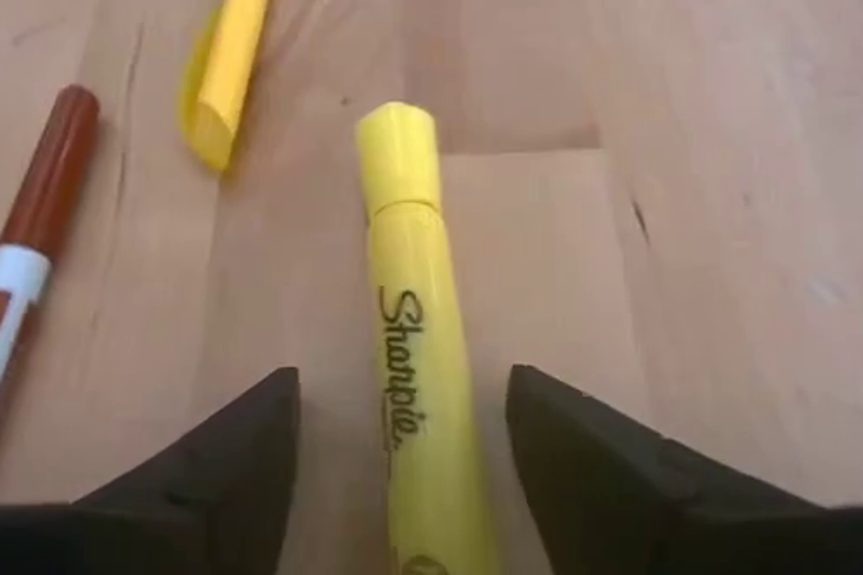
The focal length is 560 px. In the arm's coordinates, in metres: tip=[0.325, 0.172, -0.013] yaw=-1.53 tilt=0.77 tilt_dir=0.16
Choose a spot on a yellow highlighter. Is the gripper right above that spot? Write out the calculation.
Yellow highlighter: pixel (411, 343)
Spot straight below the gripper: (410, 391)
Error right in the picture: about 0.001 m
Error up in the picture: about 0.005 m
Picture right, in the arm's axes = (cos(yaw), sin(yaw)) = (cos(-1.53), sin(-1.53)) = (0.041, -0.999)
Picture up, in the arm's axes = (-sin(yaw), cos(yaw)) = (0.999, 0.041)
Move = error right * picture right + error up * picture up = 0.001 * (0.041, -0.999) + 0.005 * (0.999, 0.041) = (0.005, -0.001) m
New position = tip + move = (0.325, 0.172) + (0.005, -0.001) = (0.330, 0.171) m
Length of the move = sqrt(0.005^2 + (-0.001)^2) = 0.005 m
Lined up (within 0.02 m)? 0.005 < 0.02, so yes
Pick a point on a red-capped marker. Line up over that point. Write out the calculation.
Red-capped marker: pixel (4, 302)
Spot straight below the gripper: (410, 391)
Error right in the picture: about -0.085 m
Error up in the picture: about 0.018 m
Picture right, in the arm's axes = (cos(yaw), sin(yaw)) = (cos(-1.53), sin(-1.53)) = (0.041, -0.999)
Picture up, in the arm's axes = (-sin(yaw), cos(yaw)) = (0.999, 0.041)
Move = error right * picture right + error up * picture up = -0.085 * (0.041, -0.999) + 0.018 * (0.999, 0.041) = (0.014, 0.086) m
New position = tip + move = (0.325, 0.172) + (0.014, 0.086) = (0.339, 0.258) m
Length of the move = sqrt(0.014^2 + 0.086^2) = 0.087 m
Lined up to begin with (within 0.02 m)? 0.087 >= 0.02, so no
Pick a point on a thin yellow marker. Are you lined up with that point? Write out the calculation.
Thin yellow marker: pixel (227, 68)
Spot straight below the gripper: (410, 391)
Error right in the picture: about -0.042 m
Error up in the picture: about 0.080 m
Picture right, in the arm's axes = (cos(yaw), sin(yaw)) = (cos(-1.53), sin(-1.53)) = (0.041, -0.999)
Picture up, in the arm's axes = (-sin(yaw), cos(yaw)) = (0.999, 0.041)
Move = error right * picture right + error up * picture up = -0.042 * (0.041, -0.999) + 0.080 * (0.999, 0.041) = (0.078, 0.045) m
New position = tip + move = (0.325, 0.172) + (0.078, 0.045) = (0.403, 0.217) m
Length of the move = sqrt(0.078^2 + 0.045^2) = 0.090 m
Lined up (within 0.02 m)? 0.090 >= 0.02, so no
